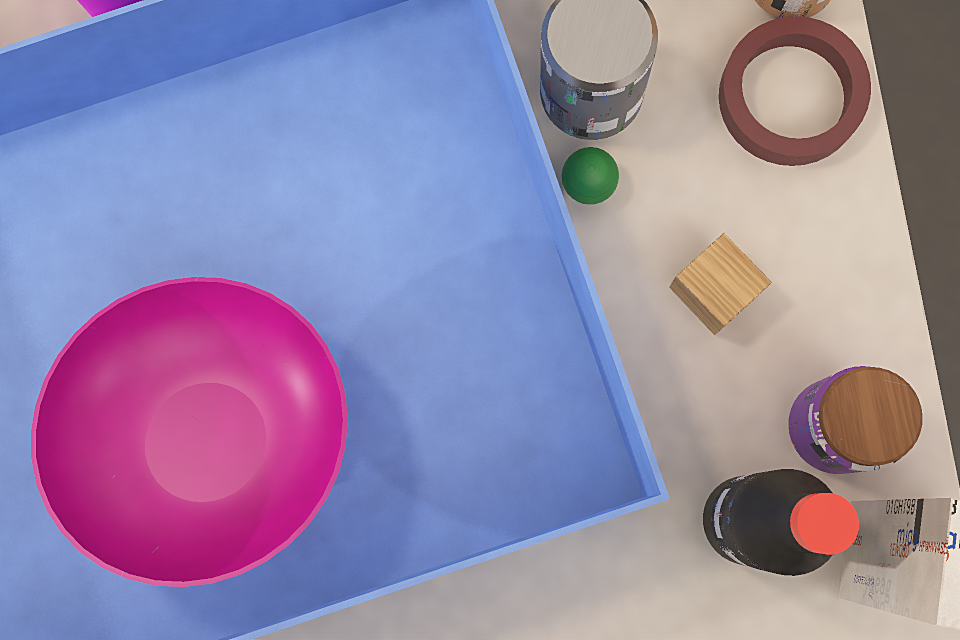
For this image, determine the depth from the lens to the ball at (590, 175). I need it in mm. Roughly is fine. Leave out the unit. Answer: 836
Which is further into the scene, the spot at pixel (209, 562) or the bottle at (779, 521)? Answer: spot at pixel (209, 562)
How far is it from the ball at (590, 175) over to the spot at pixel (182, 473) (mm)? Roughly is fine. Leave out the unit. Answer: 334
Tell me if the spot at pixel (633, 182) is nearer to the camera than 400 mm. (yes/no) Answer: no
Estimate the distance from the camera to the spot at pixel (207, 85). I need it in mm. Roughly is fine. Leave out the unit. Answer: 895
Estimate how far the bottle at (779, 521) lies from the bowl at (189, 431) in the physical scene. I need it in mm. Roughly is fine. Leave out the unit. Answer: 379
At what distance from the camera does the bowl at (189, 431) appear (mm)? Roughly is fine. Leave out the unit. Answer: 799
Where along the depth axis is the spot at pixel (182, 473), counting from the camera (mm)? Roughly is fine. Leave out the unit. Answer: 791
